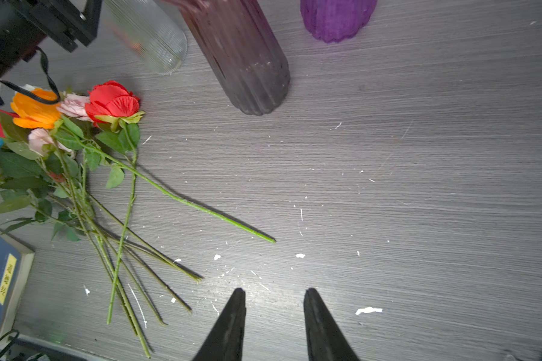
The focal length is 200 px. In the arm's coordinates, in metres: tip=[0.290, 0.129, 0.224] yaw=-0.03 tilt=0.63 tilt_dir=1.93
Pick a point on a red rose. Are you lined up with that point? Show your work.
Red rose: at (113, 102)
Going straight down, the gripper lands at: (311, 234)
Error right in the picture ≈ -0.326 m
Error up in the picture ≈ 0.205 m
Picture right, in the arm's axes = (cos(yaw), sin(yaw)) = (cos(-0.03), sin(-0.03)) = (1.000, -0.030)
Picture up, in the arm's axes = (-sin(yaw), cos(yaw)) = (0.030, 1.000)
Move = error right × picture right + error up × picture up = -0.326 × (1.000, -0.030) + 0.205 × (0.030, 1.000) = (-0.320, 0.215) m
New position = tip + move = (0.290, 0.129) + (-0.320, 0.215) = (-0.030, 0.344) m
Length of the move = √((-0.320)² + 0.215²) = 0.386 m
Lined up (within 0.02 m)? 0.386 ≥ 0.02, so no
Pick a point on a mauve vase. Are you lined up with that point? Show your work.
Mauve vase: at (334, 19)
Going straight down, the gripper lands at: (311, 234)
Error right in the picture ≈ 0.039 m
Error up in the picture ≈ 0.272 m
Picture right, in the arm's axes = (cos(yaw), sin(yaw)) = (cos(-0.03), sin(-0.03)) = (1.000, -0.030)
Picture up, in the arm's axes = (-sin(yaw), cos(yaw)) = (0.030, 1.000)
Move = error right × picture right + error up × picture up = 0.039 × (1.000, -0.030) + 0.272 × (0.030, 1.000) = (0.047, 0.271) m
New position = tip + move = (0.290, 0.129) + (0.047, 0.271) = (0.337, 0.400) m
Length of the move = √(0.047² + 0.271²) = 0.275 m
Lined up (within 0.02 m)? 0.275 ≥ 0.02, so no
